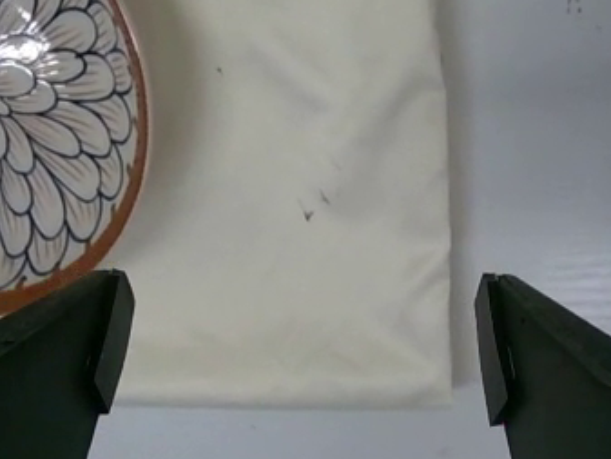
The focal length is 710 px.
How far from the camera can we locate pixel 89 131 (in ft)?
1.07

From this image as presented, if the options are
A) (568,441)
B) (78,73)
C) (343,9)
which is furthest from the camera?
(78,73)

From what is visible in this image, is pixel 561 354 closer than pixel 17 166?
Yes

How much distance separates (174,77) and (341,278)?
0.12 meters

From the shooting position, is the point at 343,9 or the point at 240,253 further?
the point at 240,253

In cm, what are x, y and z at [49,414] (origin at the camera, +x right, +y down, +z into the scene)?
(-4.1, 3.0, 11.8)

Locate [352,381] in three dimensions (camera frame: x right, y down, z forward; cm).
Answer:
(2.4, 7.5, 35.5)

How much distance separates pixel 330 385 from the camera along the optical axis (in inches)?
14.13

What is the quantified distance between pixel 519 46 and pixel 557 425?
0.718ft

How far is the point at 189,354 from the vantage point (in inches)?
14.48

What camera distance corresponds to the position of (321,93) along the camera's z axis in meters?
0.30

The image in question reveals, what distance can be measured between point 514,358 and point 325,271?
21.1cm

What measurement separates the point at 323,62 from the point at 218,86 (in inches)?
1.93

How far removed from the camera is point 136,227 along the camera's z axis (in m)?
0.35

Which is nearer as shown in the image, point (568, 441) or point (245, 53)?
point (568, 441)

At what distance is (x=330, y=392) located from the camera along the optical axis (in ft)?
1.18

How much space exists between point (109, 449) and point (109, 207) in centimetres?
15.5

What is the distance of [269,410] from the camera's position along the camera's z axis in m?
0.37

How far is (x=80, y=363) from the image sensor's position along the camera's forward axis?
5.21 inches

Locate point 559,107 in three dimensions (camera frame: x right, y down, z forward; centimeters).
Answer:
(10.7, -5.1, 29.5)

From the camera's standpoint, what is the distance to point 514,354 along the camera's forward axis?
12.9cm

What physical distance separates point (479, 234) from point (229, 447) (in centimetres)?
17.6

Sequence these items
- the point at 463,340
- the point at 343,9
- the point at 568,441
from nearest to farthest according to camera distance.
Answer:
the point at 568,441 < the point at 343,9 < the point at 463,340
